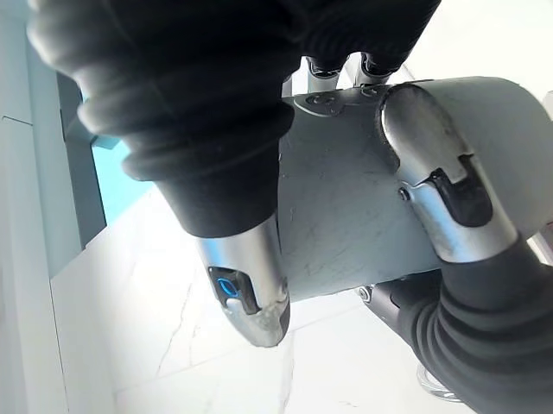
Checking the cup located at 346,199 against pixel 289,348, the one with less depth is the cup located at 346,199.
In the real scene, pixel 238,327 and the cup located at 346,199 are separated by six centimetres, point to point.
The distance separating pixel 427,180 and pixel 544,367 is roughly six centimetres.
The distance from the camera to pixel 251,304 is eight centimetres.
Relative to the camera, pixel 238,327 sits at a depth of eight centimetres.
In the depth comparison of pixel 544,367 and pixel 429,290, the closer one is pixel 544,367.
